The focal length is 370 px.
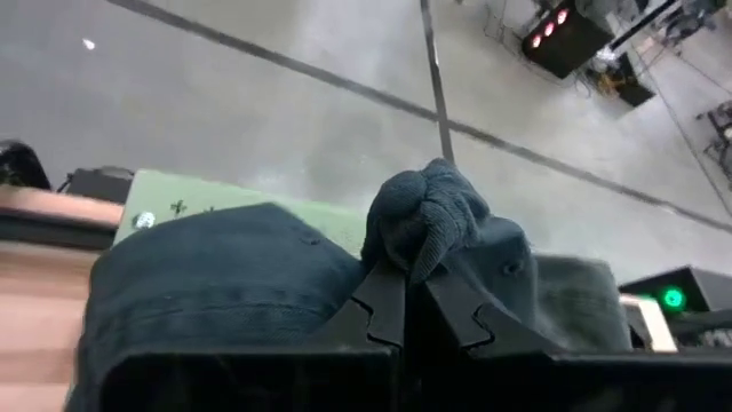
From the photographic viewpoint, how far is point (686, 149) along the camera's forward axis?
419.3cm

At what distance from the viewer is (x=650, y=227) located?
2805 millimetres

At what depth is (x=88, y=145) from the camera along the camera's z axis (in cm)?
114.1

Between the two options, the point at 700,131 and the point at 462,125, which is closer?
the point at 462,125

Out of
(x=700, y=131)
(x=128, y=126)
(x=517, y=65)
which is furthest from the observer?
(x=700, y=131)

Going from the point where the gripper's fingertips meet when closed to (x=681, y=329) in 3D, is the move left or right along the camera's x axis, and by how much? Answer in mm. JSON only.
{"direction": "right", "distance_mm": 1128}

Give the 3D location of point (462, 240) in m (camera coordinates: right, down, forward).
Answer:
(0.027, 0.009, 0.105)

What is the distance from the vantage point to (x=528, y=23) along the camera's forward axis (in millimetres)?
3527

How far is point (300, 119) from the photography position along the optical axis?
63.17 inches

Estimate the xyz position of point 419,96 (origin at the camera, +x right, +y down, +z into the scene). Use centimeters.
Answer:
(29.3, -64.9, 213.9)

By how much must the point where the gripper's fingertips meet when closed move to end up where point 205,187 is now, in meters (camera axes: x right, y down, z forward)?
(-0.101, -0.031, 0.096)

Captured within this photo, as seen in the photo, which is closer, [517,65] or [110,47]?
[110,47]

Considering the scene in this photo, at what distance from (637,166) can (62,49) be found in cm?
397.4

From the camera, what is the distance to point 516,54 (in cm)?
313.2

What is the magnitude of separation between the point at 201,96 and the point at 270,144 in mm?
313

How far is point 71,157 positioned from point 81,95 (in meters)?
0.245

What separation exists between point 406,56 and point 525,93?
115.2 centimetres

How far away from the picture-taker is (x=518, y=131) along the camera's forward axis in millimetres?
2529

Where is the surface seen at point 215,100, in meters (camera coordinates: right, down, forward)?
(-0.598, -0.426, 1.442)

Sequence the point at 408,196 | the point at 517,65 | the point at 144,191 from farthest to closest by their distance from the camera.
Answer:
the point at 517,65 > the point at 144,191 > the point at 408,196

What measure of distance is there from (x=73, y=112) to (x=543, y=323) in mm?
1453

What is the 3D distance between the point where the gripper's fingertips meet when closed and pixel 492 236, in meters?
0.031

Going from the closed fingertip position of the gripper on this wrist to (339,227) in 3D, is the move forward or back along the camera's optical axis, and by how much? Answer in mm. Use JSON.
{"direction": "forward", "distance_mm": 126}

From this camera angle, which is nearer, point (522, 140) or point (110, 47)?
point (110, 47)

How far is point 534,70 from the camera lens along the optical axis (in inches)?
124.52

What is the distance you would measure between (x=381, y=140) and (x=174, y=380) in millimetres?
1800

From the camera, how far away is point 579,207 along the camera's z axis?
2.429m
